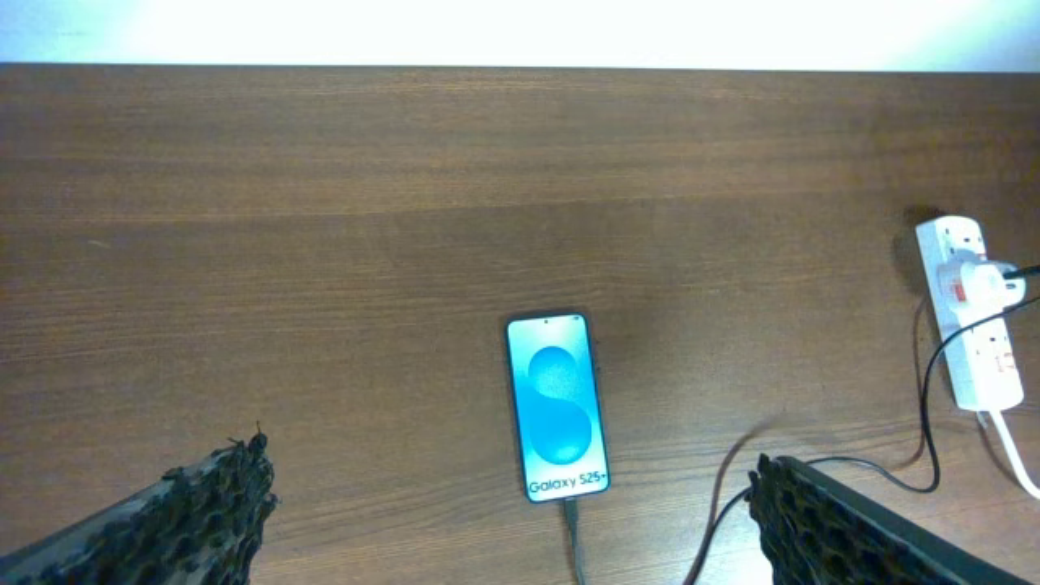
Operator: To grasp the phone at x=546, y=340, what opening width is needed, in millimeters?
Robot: 75 millimeters
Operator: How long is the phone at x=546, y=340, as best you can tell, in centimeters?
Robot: 15.8 centimeters
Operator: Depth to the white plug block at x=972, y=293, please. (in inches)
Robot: 20.5 inches
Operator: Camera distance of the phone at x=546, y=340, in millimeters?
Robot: 476 millimeters
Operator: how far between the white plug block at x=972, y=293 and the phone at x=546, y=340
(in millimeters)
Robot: 431 millimeters
